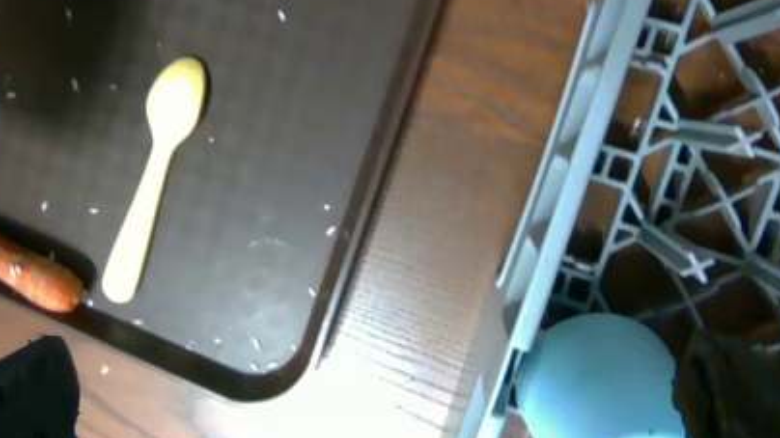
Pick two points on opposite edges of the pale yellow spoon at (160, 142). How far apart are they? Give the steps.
Actual size ≈ 16.2 cm
Endpoints: (109, 298), (189, 58)
Size in the image = √((189 - 109)² + (298 - 58)²) = 253 px
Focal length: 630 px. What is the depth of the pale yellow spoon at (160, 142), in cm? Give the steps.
Depth = focal length × actual size / size in the image = 630 × 16.2 / 253 = 40.3 cm
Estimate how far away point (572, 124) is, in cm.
27.8
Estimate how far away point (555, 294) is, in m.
0.33
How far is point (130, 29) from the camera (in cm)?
38.4
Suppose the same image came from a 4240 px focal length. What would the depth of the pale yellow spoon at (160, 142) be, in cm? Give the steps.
Depth = focal length × actual size / size in the image = 4240 × 16.2 / 253 = 271.5 cm
